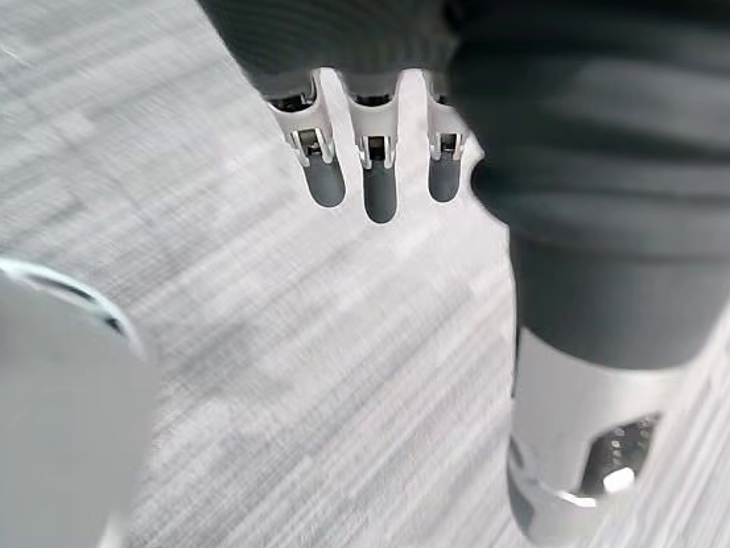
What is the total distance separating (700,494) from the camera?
983mm

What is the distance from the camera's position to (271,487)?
1.798 feet

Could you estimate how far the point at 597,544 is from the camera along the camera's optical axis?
0.797 m

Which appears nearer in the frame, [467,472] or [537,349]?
[537,349]

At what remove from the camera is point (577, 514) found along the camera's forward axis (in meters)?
0.112

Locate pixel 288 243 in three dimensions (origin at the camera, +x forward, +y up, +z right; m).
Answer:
(0.589, 0.044, -0.110)

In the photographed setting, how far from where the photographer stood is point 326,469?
57.9cm

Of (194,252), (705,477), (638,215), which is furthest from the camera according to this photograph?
(705,477)

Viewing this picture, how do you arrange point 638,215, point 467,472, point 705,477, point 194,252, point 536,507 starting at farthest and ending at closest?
point 705,477
point 467,472
point 194,252
point 536,507
point 638,215

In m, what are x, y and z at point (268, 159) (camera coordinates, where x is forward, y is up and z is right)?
(0.589, 0.166, -0.138)

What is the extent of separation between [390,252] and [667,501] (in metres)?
0.939

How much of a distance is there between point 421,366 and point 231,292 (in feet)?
1.055

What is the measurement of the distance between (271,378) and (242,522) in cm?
18.1

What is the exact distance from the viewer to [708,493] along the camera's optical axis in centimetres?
100.2

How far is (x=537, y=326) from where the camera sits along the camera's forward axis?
65mm

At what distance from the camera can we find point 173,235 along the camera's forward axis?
0.532 metres

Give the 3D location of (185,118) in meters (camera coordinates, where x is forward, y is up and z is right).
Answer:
(0.551, 0.207, -0.237)

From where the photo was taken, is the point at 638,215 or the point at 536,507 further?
the point at 536,507

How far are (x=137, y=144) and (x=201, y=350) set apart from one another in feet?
0.893

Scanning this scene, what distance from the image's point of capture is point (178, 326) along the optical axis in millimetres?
525

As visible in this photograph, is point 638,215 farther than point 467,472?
No

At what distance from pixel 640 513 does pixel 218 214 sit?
108.1 centimetres

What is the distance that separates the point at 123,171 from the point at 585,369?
0.582 metres
